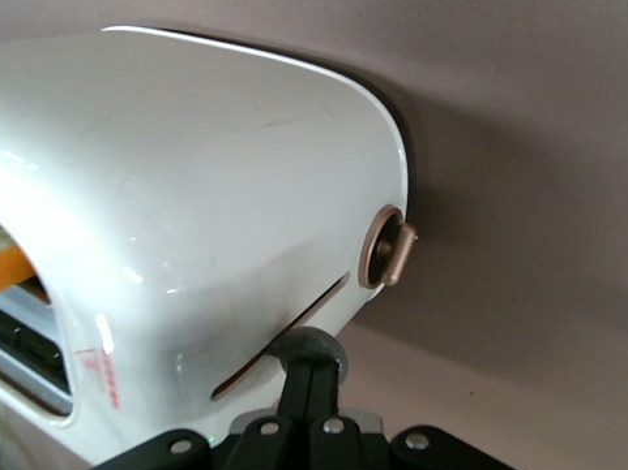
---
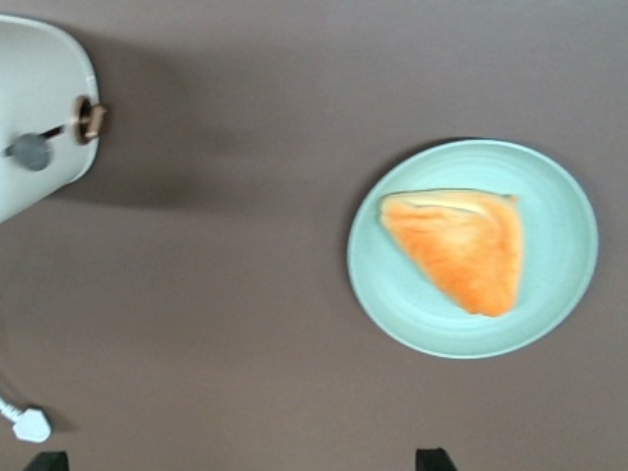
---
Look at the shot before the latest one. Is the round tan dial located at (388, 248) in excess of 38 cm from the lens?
nope

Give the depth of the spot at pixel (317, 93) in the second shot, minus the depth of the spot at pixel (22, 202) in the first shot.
33.2 cm

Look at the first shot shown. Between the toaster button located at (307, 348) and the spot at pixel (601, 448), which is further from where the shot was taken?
the spot at pixel (601, 448)

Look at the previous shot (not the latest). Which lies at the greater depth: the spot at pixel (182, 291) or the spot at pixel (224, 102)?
the spot at pixel (224, 102)

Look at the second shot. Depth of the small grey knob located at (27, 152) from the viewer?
35.7 cm

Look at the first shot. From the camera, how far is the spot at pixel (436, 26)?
21.6 cm

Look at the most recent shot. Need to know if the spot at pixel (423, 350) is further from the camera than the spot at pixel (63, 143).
yep

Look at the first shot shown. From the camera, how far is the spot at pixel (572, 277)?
22.9 cm

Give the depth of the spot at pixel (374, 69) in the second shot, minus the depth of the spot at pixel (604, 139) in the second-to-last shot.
26.6 cm

